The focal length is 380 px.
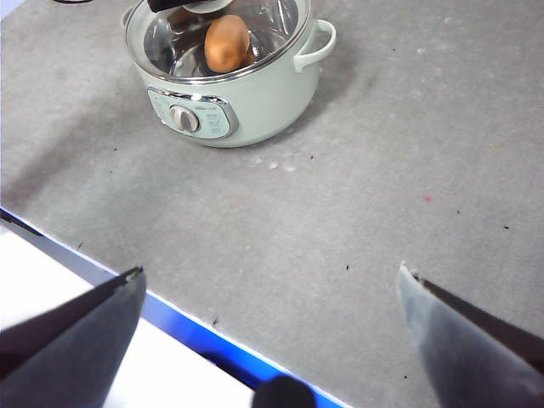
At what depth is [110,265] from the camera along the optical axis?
1.588 feet

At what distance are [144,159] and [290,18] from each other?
28.5 cm

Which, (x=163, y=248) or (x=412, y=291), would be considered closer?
(x=412, y=291)

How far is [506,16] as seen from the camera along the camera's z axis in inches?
23.69

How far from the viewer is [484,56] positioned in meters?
0.567

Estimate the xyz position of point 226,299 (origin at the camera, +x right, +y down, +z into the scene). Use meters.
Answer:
(-0.060, 0.112, 0.442)

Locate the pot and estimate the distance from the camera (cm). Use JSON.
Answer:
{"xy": [234, 97], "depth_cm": 44.9}

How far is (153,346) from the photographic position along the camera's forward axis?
0.430 metres

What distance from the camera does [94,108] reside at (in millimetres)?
629

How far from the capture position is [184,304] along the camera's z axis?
1.463ft

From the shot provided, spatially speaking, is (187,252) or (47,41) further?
(47,41)

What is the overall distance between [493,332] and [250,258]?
384 mm

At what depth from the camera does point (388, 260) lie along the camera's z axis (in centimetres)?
43.7

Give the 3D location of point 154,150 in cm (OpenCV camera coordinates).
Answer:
(-18.4, -7.7, 56.9)

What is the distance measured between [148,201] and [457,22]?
1.802ft

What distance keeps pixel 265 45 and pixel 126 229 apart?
1.097 feet

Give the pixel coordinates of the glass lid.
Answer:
(217, 38)

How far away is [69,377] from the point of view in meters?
0.088

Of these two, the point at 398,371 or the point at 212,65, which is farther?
the point at 212,65
